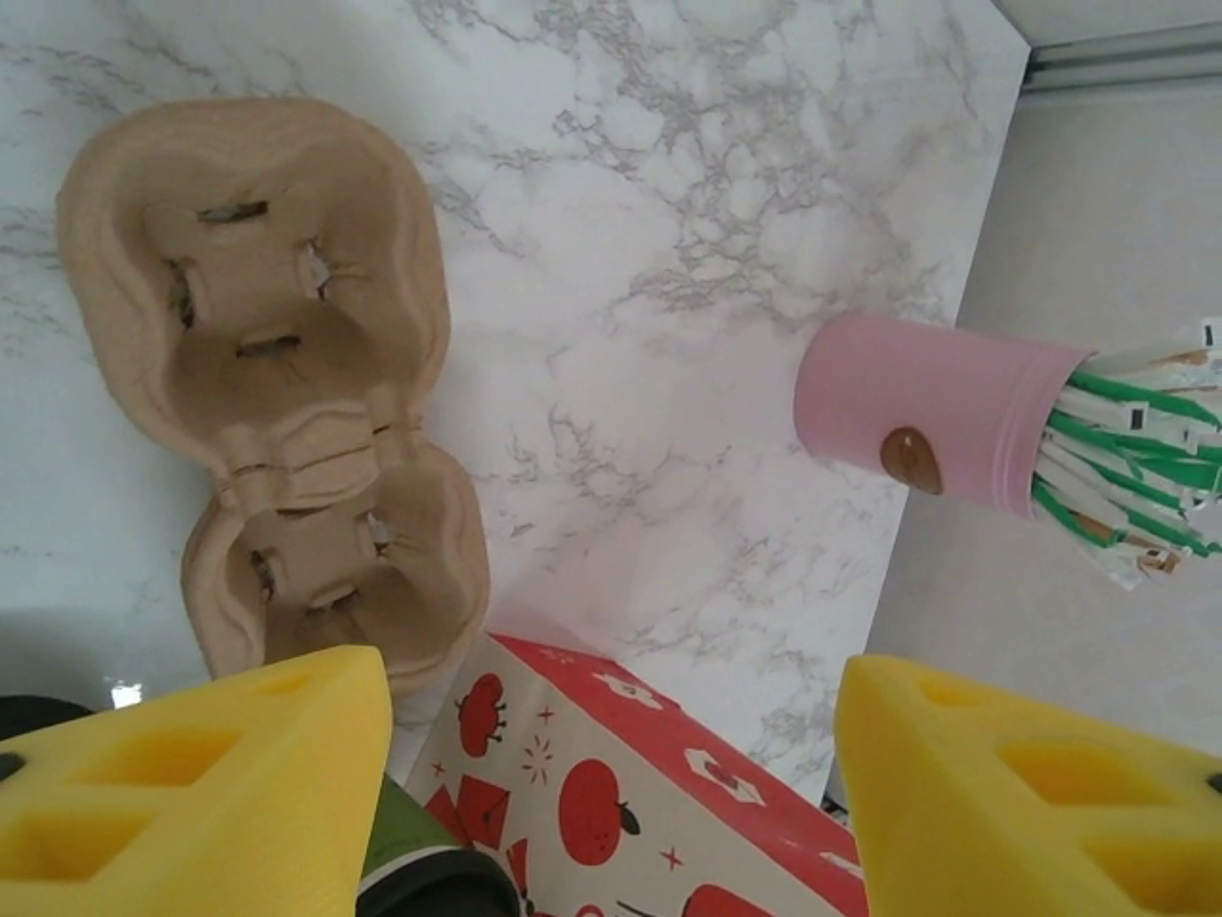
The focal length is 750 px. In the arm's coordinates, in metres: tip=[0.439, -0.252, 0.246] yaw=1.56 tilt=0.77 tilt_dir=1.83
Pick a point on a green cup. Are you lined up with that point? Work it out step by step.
Green cup: pixel (417, 870)
Spot straight below the gripper: (196, 403)
Error right in the image ≈ 0.027 m
Error up in the image ≈ -0.156 m
Image right, in the arm's axes = (cos(yaw), sin(yaw)) = (cos(1.56), sin(1.56)) = (0.011, 1.000)
Image up, in the arm's axes = (-sin(yaw), cos(yaw)) = (-1.000, 0.011)
Move = error right · image right + error up · image up = 0.027 · (0.011, 1.000) + (-0.156) · (-1.000, 0.011) = (0.156, 0.025) m
New position = tip + move = (0.439, -0.252) + (0.156, 0.025) = (0.595, -0.227) m
Length of the move = √(0.156² + 0.025²) = 0.158 m
Lined up (within 0.02 m)? 0.158 ≥ 0.02, so no
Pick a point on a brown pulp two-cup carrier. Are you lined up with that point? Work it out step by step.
Brown pulp two-cup carrier: pixel (252, 249)
Spot straight below the gripper: (196, 403)
Error right in the image ≈ 0.033 m
Error up in the image ≈ 0.042 m
Image right, in the arm's axes = (cos(yaw), sin(yaw)) = (cos(1.56), sin(1.56)) = (0.011, 1.000)
Image up, in the arm's axes = (-sin(yaw), cos(yaw)) = (-1.000, 0.011)
Move = error right · image right + error up · image up = 0.033 · (0.011, 1.000) + 0.042 · (-1.000, 0.011) = (-0.042, 0.033) m
New position = tip + move = (0.439, -0.252) + (-0.042, 0.033) = (0.397, -0.219) m
Length of the move = √((-0.042)² + 0.033²) = 0.053 m
Lined up (within 0.02 m)? 0.053 ≥ 0.02, so no
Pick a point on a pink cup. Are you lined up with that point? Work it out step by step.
Pink cup: pixel (898, 396)
Spot straight below the gripper: (196, 403)
Error right in the image ≈ 0.371 m
Error up in the image ≈ -0.054 m
Image right, in the arm's axes = (cos(yaw), sin(yaw)) = (cos(1.56), sin(1.56)) = (0.011, 1.000)
Image up, in the arm's axes = (-sin(yaw), cos(yaw)) = (-1.000, 0.011)
Move = error right · image right + error up · image up = 0.371 · (0.011, 1.000) + (-0.054) · (-1.000, 0.011) = (0.058, 0.370) m
New position = tip + move = (0.439, -0.252) + (0.058, 0.370) = (0.497, 0.118) m
Length of the move = √(0.058² + 0.370²) = 0.375 m
Lined up (within 0.02 m)? 0.375 ≥ 0.02, so no
